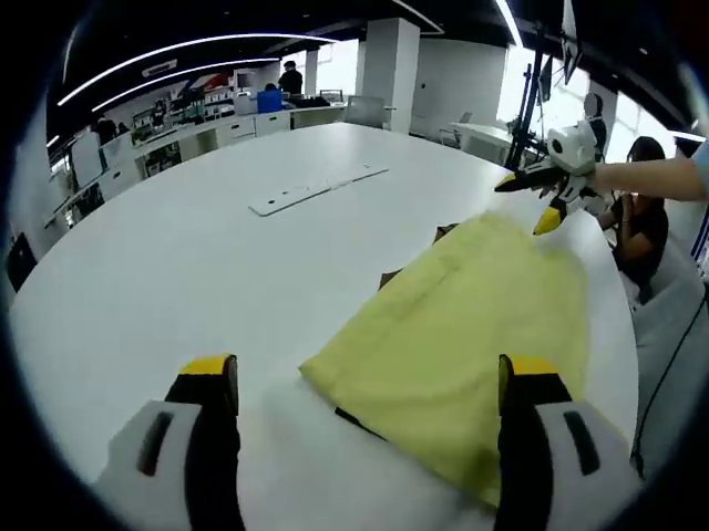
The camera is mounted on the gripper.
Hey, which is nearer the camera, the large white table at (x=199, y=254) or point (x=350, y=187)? large white table at (x=199, y=254)
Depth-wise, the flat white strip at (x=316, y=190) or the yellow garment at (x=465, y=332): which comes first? yellow garment
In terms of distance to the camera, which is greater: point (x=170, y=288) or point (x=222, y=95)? point (x=222, y=95)
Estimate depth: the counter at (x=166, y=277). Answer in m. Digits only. 0.200
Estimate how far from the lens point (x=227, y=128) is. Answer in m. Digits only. 1.561
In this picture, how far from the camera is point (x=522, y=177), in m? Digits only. 0.316
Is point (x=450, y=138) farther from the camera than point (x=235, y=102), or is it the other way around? point (x=450, y=138)
